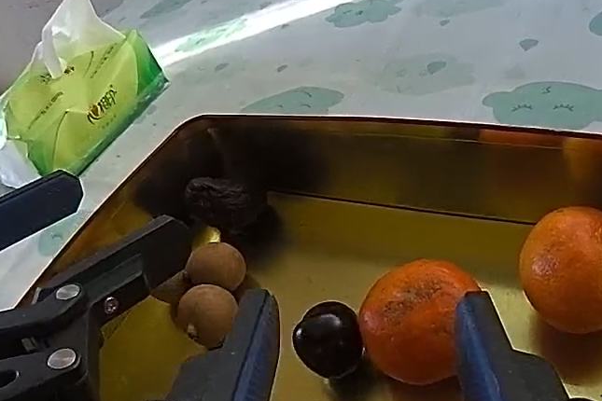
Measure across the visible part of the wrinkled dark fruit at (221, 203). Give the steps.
Physical size ≈ 3.7 cm
Endpoints: (185, 193), (260, 214)
Apparent size = √((260 − 185)² + (214 − 193)²) = 78 px
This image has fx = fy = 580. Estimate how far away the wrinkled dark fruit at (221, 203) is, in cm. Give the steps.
Distance = focal length × physical size / apparent size = 580 × 3.7 / 78 = 27.5 cm
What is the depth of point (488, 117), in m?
0.290
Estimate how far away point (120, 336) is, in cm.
24.0
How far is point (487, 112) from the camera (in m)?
0.293
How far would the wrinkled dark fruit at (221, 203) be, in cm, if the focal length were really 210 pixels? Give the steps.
Distance = focal length × physical size / apparent size = 210 × 3.7 / 78 = 10.0 cm
